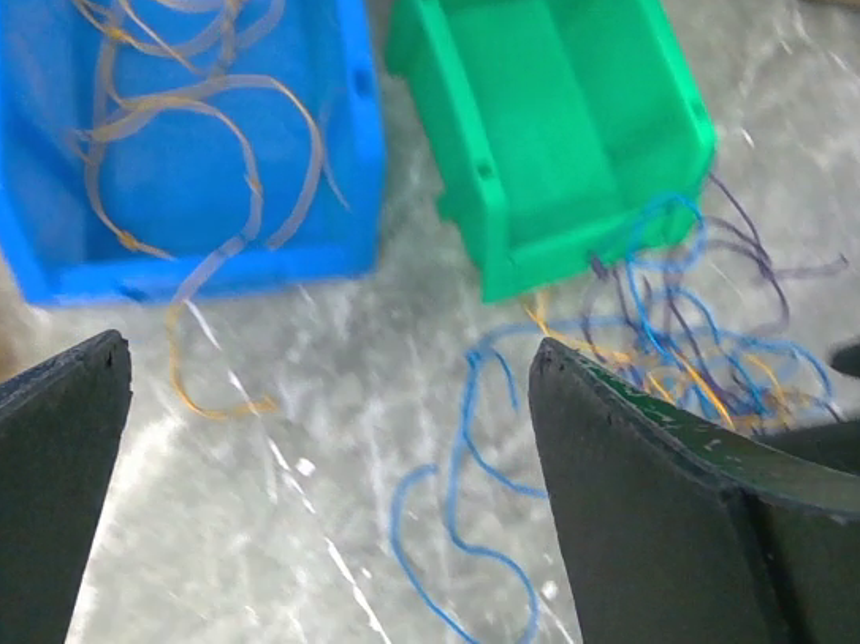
<question>Does moving the blue bin located at column 175, row 189 to the image centre require decreasing its x-coordinate?
(A) no (B) yes</question>
<answer>(A)</answer>
<question>Which side edge of the image is the blue bin located at column 175, row 189 close to, right or left?
(A) right (B) left</question>
<answer>(B)</answer>
